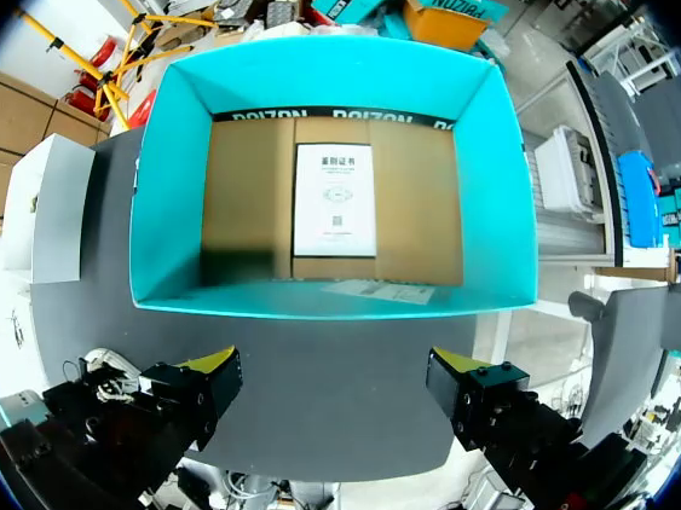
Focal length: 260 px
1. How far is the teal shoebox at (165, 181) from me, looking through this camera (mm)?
~236 mm.
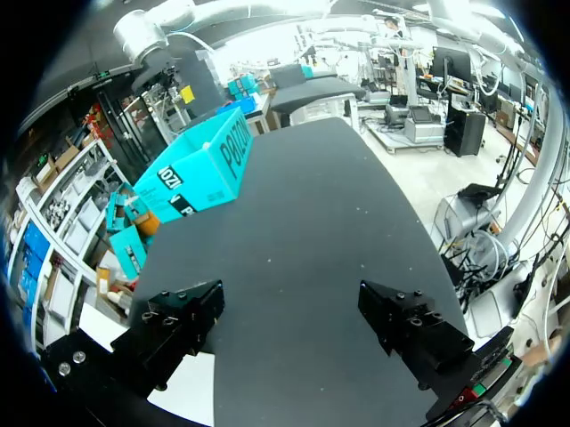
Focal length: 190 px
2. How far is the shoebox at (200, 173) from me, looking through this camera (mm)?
~389 mm.
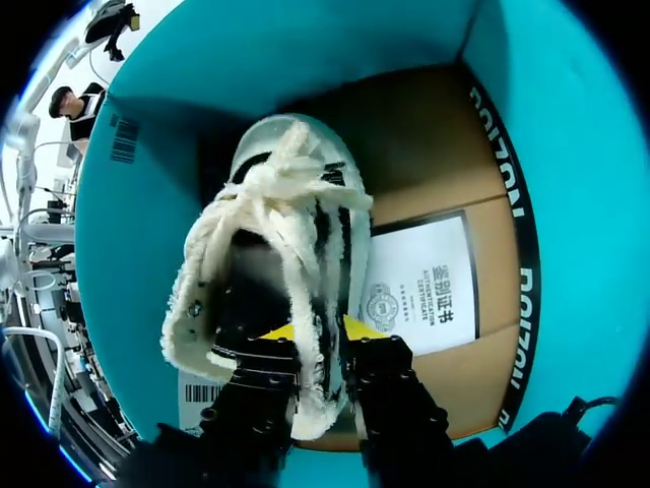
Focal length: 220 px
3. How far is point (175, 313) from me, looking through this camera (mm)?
~85 mm.
